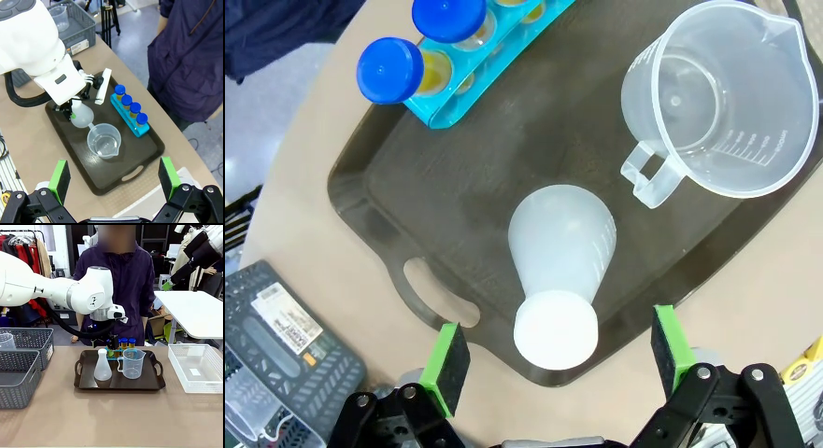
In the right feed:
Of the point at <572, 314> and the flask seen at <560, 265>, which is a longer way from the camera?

The flask seen at <560, 265> lies farther out.

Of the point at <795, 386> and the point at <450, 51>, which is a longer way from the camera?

The point at <795, 386> lies farther out.

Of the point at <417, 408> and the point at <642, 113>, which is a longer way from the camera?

The point at <642, 113> lies farther out.

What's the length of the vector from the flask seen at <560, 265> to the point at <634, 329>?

~0.146 meters

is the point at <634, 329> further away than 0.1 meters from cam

Yep.

